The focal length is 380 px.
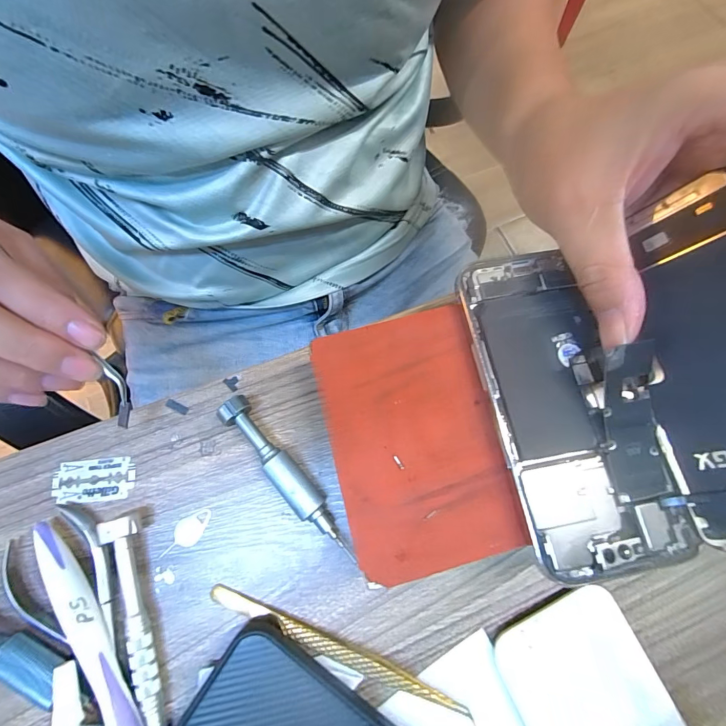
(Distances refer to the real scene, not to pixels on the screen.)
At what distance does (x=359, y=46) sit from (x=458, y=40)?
0.15 m

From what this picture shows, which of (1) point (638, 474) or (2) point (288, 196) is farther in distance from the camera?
(2) point (288, 196)

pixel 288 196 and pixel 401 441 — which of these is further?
pixel 288 196

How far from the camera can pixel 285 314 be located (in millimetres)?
353

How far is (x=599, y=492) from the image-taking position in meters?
0.17

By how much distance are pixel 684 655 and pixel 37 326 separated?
342 millimetres

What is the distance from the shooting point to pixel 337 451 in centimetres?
17.9

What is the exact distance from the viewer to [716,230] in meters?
0.16

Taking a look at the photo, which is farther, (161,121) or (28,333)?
(161,121)

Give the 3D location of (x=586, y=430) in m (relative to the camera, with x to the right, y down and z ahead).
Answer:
(0.099, 0.030, 0.174)

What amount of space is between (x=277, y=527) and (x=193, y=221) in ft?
0.70

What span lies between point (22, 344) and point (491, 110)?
11.77 inches

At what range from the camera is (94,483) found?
20.6 cm

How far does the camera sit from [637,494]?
166 mm

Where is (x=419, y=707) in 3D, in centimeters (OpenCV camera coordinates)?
(2.5, 15.7, 18.3)

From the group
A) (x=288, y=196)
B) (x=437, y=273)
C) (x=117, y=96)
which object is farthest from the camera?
(x=437, y=273)

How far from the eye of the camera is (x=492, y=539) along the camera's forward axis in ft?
0.55

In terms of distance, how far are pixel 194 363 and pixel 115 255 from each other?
4.45 inches

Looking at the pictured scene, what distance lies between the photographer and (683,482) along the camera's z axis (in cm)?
16.4

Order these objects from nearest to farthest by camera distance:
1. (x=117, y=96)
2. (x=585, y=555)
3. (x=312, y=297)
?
(x=585, y=555)
(x=117, y=96)
(x=312, y=297)

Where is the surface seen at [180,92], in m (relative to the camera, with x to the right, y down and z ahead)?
(-0.097, -0.144, 0.196)

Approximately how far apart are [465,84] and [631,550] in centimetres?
32.6

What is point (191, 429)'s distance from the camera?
215 mm
